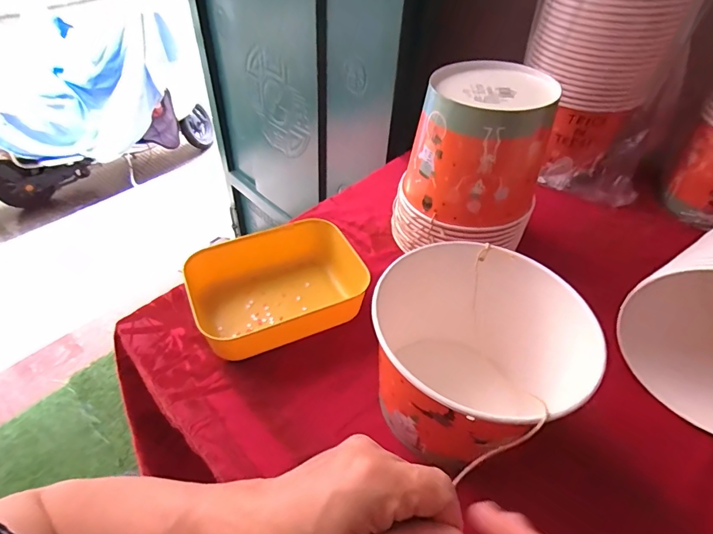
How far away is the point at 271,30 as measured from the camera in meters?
0.882

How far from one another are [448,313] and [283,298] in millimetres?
202

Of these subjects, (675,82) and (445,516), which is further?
(675,82)

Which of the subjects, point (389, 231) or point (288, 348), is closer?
point (288, 348)

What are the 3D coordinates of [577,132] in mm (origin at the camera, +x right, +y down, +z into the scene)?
(310, -192, 627)

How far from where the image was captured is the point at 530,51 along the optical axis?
62.8cm

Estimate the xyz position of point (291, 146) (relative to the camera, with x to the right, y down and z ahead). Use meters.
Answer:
(-0.165, -0.296, 1.004)

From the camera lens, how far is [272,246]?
50.3 cm

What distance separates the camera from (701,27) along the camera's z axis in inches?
22.10

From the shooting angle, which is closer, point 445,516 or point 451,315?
point 445,516

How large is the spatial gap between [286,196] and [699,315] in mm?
1162

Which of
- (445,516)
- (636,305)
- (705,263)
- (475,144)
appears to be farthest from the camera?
(636,305)

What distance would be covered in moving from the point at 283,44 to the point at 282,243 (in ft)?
1.872

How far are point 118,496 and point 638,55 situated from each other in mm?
719

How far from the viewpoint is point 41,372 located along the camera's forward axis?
1317 millimetres

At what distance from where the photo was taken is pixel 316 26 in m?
0.756

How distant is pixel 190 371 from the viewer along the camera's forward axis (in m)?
0.422

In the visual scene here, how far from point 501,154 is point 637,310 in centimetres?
25.6

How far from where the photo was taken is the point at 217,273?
48.0cm

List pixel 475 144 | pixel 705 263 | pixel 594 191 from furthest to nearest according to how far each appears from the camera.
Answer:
pixel 594 191 → pixel 475 144 → pixel 705 263

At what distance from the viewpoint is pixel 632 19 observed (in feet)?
1.734

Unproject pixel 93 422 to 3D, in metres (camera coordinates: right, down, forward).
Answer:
(-0.798, 0.473, 1.168)

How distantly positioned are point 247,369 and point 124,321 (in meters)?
0.166
